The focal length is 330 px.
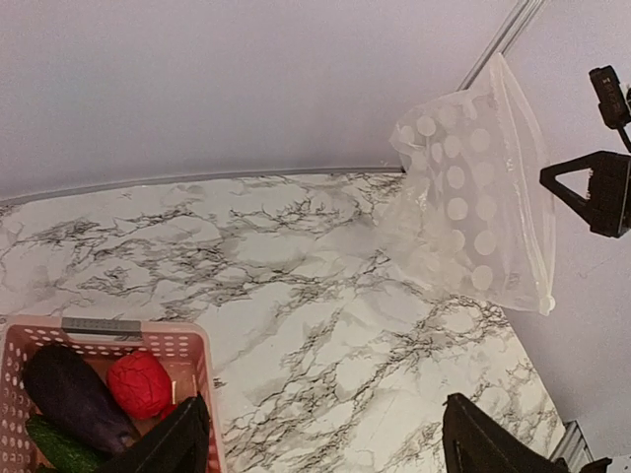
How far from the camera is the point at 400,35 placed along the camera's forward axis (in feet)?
1.552

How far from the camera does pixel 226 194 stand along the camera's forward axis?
522 mm

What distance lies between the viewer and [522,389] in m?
0.510

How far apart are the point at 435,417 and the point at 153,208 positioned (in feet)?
1.687

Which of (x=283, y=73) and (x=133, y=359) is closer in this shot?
(x=133, y=359)

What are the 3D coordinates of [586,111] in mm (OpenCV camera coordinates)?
(487, -241, 446)

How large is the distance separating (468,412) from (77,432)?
316 millimetres

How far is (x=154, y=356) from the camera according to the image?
0.313 meters

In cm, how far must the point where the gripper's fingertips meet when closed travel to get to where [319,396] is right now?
31.9

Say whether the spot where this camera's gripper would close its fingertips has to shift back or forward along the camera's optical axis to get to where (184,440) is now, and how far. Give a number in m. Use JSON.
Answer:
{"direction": "back", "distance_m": 0.018}

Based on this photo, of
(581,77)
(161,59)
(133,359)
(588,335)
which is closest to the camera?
(133,359)

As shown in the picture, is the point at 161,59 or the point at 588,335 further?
the point at 588,335

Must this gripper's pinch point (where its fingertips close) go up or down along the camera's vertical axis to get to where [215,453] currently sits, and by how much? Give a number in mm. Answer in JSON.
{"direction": "down", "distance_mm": 125}

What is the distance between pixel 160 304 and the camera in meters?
0.372

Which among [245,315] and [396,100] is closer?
[245,315]

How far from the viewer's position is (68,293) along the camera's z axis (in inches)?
12.82

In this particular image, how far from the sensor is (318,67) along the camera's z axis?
1.543 ft

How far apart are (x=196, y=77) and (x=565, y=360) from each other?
0.833 meters

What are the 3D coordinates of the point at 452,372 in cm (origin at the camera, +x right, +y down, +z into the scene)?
(20.8, 20.7, 47.6)

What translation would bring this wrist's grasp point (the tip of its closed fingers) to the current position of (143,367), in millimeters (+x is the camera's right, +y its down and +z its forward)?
(-168, 63, 174)

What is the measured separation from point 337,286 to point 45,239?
433 millimetres

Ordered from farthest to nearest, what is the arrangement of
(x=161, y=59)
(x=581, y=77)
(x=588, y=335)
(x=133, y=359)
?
(x=588, y=335) → (x=581, y=77) → (x=161, y=59) → (x=133, y=359)

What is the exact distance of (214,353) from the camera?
366 mm

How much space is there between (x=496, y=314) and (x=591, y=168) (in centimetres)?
45.7

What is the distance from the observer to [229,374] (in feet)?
1.169

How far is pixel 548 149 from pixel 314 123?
459 millimetres

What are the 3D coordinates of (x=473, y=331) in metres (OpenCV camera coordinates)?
(0.278, 0.162, 0.551)
